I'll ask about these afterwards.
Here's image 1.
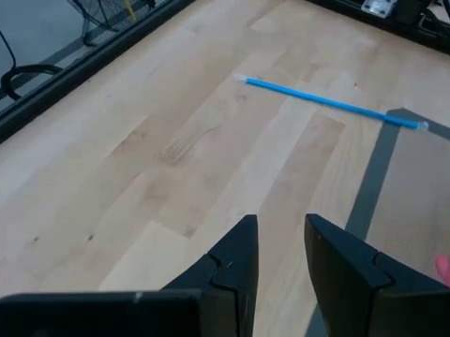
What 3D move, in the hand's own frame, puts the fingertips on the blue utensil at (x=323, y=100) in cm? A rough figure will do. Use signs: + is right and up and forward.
10, 0, 36
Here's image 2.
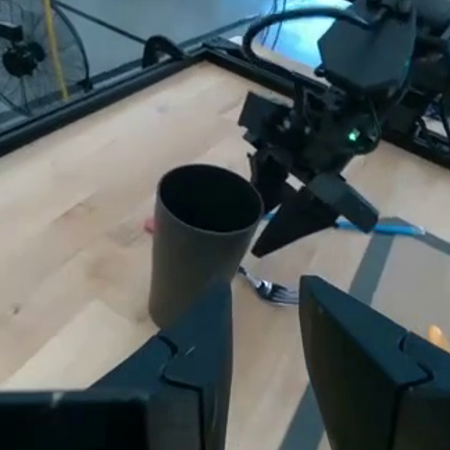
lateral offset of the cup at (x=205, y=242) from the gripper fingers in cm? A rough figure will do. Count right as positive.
-2
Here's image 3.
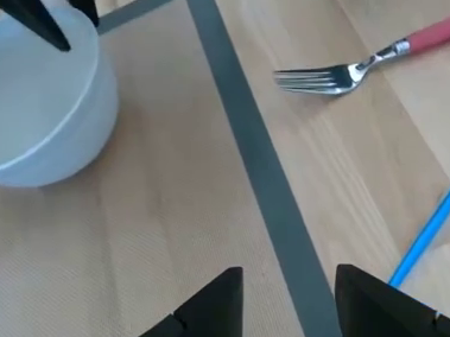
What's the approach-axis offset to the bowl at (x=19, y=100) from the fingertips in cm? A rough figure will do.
26
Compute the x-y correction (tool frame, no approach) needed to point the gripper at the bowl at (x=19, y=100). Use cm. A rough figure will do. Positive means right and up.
-22, 3
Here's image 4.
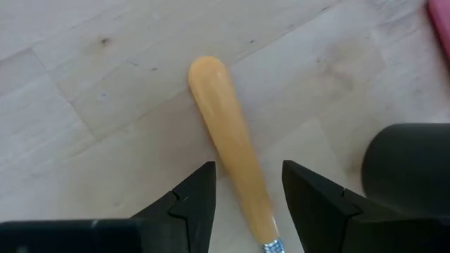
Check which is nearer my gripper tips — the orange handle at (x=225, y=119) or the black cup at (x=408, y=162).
orange handle
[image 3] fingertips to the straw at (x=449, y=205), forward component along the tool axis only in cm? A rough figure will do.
13
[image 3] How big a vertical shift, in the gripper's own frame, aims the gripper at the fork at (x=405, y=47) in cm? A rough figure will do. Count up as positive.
7
